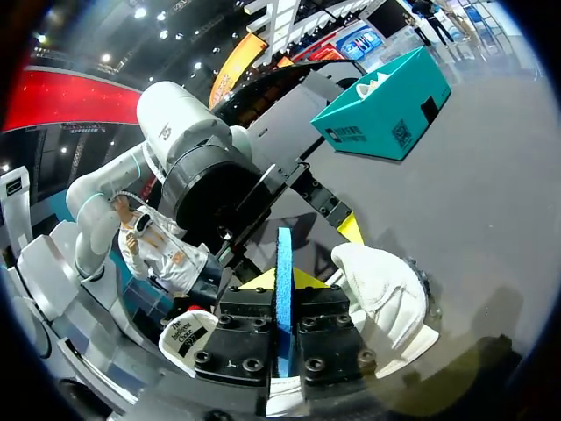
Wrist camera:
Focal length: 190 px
Q: The surface at (172, 183) is how far from the surface at (222, 60)? I need it in cm. Use a full sentence.
A: As the crow flies, the surface at (222, 60) to the surface at (172, 183) is 705.0 centimetres.
Q: What's the camera's distance to the surface at (270, 279)? I need it in cm. Use a full sentence.
A: The camera sees the surface at (270, 279) at a depth of 9.8 centimetres.
Q: What's the z-distance of the surface at (326, 60) from the camera? I need it in cm. Use a full sentence.
A: By my estimate, the surface at (326, 60) is 214.7 centimetres from the camera.
